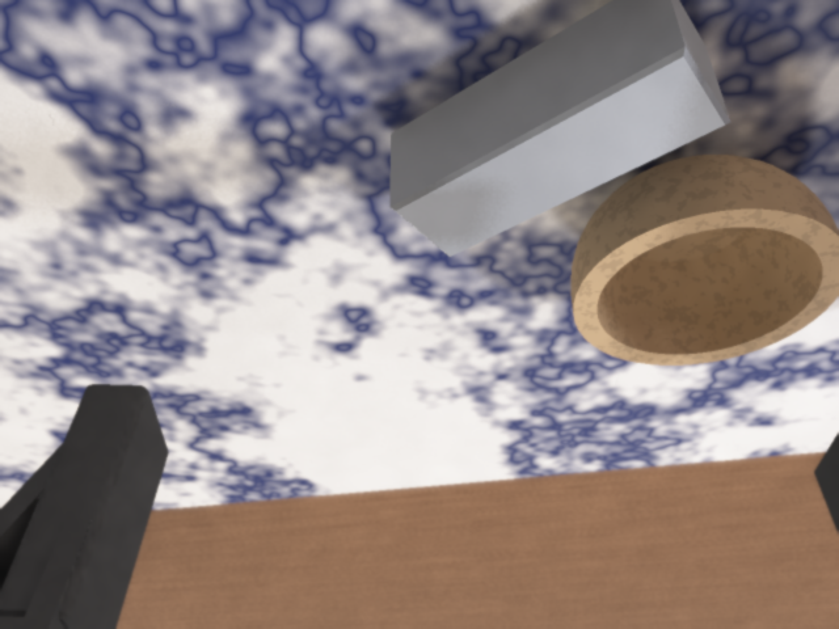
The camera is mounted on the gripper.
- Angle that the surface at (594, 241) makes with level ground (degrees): 85 deg
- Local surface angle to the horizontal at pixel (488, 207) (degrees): 0 deg
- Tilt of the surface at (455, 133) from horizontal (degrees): 90 deg
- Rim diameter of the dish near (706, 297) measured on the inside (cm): 4 cm
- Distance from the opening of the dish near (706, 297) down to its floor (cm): 2 cm
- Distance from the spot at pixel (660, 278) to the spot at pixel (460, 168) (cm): 7 cm
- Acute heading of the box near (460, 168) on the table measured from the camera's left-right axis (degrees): 38 deg
